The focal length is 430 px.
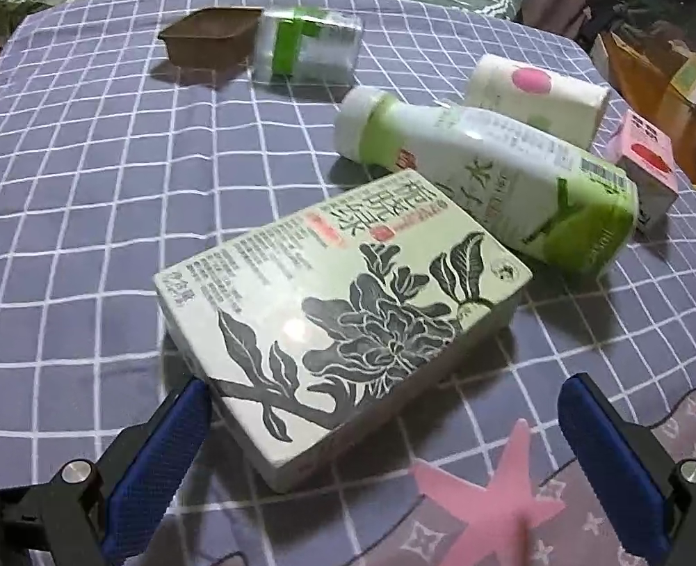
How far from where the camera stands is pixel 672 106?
1.060m

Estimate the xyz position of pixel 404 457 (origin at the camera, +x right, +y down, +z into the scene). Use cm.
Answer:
(1.8, 5.8, 13.2)

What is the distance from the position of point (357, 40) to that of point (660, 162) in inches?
8.76

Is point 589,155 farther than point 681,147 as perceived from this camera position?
No

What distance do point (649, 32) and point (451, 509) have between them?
2.290m

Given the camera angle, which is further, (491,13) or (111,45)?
(491,13)

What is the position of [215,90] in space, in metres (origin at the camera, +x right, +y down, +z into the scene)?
(-0.088, -0.123, 0.248)

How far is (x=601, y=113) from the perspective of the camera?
204mm

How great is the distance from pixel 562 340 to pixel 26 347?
22.4 centimetres

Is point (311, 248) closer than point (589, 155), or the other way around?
point (311, 248)

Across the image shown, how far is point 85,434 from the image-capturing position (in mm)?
117

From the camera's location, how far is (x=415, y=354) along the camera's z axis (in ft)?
0.399

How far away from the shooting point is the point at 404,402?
0.445ft

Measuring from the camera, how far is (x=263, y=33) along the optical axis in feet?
0.795

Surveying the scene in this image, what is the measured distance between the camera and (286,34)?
0.793ft

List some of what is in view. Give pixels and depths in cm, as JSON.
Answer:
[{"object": "white cap", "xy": [359, 122], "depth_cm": 19.6}, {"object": "grey-blue checked tablecloth", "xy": [56, 223], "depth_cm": 16.6}, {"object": "green label", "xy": [306, 44], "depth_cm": 24.7}, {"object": "small pink carton", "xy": [646, 167], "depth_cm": 21.3}, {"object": "brown plastic tray", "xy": [209, 37], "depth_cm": 24.3}]

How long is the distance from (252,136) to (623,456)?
0.221 meters

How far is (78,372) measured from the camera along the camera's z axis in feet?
0.424
